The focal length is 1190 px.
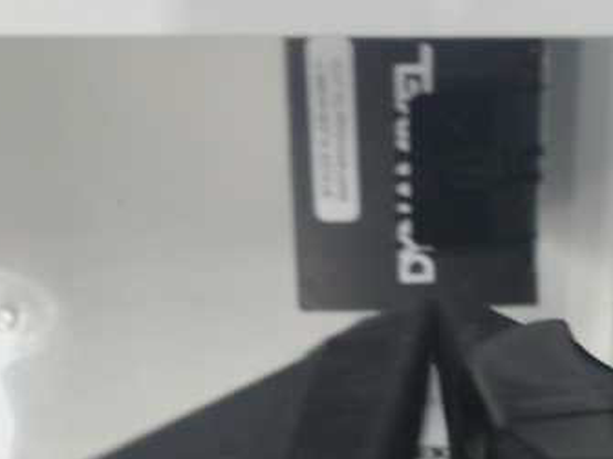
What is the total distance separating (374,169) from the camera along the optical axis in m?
0.220

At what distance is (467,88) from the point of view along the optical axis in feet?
0.701

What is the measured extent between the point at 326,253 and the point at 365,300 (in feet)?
0.039

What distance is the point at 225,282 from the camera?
28.0 centimetres

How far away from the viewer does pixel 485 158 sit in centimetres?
21.9

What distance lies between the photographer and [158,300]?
11.12 inches

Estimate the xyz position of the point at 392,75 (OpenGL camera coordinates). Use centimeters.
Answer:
(1.5, 2.7, -21.3)

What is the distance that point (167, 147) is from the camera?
0.878 feet

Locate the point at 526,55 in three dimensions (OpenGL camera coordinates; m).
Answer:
(0.039, 0.031, -0.211)

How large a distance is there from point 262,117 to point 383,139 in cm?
5.1

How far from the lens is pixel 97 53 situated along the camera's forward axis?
0.261 m

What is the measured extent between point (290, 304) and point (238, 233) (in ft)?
0.070

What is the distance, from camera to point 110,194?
27.3 centimetres

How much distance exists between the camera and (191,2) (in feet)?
0.619

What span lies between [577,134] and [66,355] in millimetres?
132

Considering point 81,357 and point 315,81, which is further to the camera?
point 81,357

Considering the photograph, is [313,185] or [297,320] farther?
[297,320]

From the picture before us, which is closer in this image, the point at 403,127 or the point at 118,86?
the point at 403,127

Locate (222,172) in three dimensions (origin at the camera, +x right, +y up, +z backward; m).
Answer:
(-0.019, 0.013, -0.269)

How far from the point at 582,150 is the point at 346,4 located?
0.080 m

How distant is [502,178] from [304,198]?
3.7 centimetres
